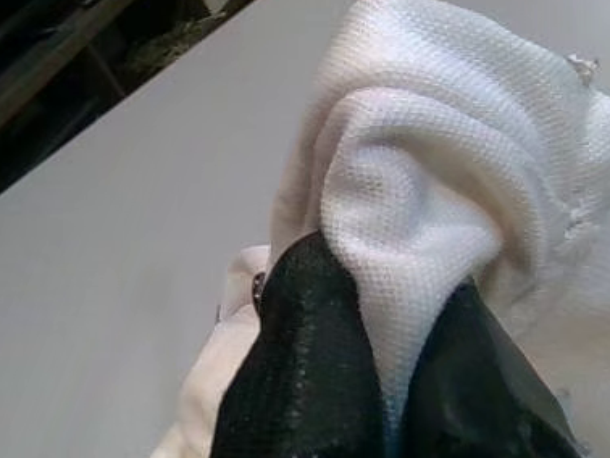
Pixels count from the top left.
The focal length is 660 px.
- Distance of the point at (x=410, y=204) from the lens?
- 7cm
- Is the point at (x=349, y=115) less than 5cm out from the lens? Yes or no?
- no
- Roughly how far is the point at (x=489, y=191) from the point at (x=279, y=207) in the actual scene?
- 4cm
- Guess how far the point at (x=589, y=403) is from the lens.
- 13cm
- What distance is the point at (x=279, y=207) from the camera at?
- 11cm
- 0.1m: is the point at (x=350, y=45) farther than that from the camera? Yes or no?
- no
